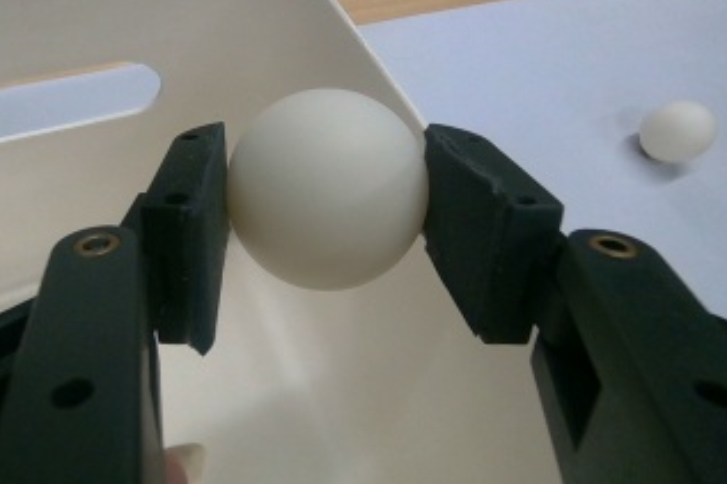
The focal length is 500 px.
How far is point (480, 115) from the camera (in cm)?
33.3
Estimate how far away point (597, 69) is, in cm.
37.7
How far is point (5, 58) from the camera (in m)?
0.15
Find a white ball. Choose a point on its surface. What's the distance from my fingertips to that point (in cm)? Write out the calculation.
Where the fingertips would meet: at (315, 187), depth ≈ 10.8 cm
White ball: at (677, 134), depth ≈ 30.7 cm
Ahead = object depth − fingertip depth = 30.7 − 10.8 = 19.9 cm
Right of the fingertips ≈ 23.5 cm
Down from the fingertips ≈ -4.2 cm
Distance = √(ahead² + right² + down²) = √(19.9² + 23.5² + (-4.2)²) = 31.1 cm
